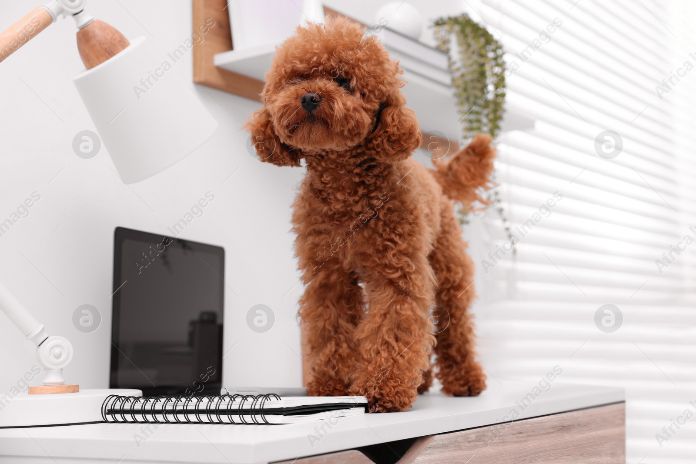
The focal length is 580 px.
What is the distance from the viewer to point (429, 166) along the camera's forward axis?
2178 mm

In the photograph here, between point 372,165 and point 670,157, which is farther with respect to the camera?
point 670,157

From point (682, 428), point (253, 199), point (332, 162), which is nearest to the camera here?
point (332, 162)

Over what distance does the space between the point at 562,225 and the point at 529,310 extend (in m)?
0.37

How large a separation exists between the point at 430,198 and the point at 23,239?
0.75m

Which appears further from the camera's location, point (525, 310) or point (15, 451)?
point (525, 310)

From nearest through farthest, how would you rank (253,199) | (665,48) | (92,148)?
(92,148)
(253,199)
(665,48)

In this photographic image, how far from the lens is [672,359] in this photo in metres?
2.17

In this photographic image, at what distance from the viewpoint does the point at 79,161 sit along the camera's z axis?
3.80ft

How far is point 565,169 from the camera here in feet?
7.77

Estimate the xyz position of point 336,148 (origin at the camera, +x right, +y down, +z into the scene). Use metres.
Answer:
(-0.02, -0.13, 0.92)

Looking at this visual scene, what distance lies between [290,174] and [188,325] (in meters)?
0.58

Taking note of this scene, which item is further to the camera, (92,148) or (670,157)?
(670,157)

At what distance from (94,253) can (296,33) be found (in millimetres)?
601

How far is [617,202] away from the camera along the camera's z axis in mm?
2365

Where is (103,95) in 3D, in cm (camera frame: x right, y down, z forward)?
(-36, -20, 85)

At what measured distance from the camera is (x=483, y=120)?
6.61 ft

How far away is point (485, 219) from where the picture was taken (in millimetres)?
2244

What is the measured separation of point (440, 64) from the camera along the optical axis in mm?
1717

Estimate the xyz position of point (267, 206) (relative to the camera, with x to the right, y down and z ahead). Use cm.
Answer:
(-22, -7, 159)

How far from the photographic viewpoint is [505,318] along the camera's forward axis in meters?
2.21

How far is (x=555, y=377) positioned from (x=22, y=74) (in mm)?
1942

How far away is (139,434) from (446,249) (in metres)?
0.73
